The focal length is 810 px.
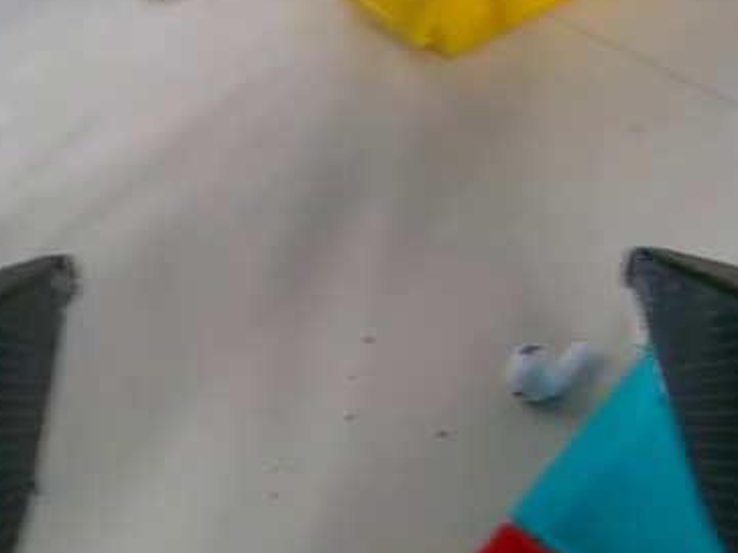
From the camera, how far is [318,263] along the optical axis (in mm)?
326

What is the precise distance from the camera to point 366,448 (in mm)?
267

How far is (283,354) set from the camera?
29.8 cm

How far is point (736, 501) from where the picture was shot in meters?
0.082

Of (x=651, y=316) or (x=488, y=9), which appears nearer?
(x=651, y=316)

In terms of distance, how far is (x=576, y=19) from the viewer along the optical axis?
16.26 inches

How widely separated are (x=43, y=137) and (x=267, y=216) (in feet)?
0.505

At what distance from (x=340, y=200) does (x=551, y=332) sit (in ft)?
0.371

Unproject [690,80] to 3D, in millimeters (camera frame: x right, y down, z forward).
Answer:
(146, -90, 369)

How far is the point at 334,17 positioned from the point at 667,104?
0.632 ft

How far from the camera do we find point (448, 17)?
386mm

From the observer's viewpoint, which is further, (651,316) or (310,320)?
(310,320)

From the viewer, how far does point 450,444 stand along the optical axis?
10.33 inches

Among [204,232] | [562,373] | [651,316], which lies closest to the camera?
[651,316]

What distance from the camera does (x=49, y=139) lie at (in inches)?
16.37

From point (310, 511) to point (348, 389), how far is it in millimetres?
44

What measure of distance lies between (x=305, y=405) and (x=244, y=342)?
0.039 meters

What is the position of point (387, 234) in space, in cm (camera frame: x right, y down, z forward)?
(0.7, -1.7, 33.0)

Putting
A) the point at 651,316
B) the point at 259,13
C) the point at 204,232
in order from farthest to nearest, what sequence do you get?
1. the point at 259,13
2. the point at 204,232
3. the point at 651,316

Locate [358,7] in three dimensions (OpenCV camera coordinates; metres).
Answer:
(-0.006, -0.156, 0.454)

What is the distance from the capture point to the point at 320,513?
25.6 centimetres

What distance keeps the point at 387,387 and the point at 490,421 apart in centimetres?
3.7
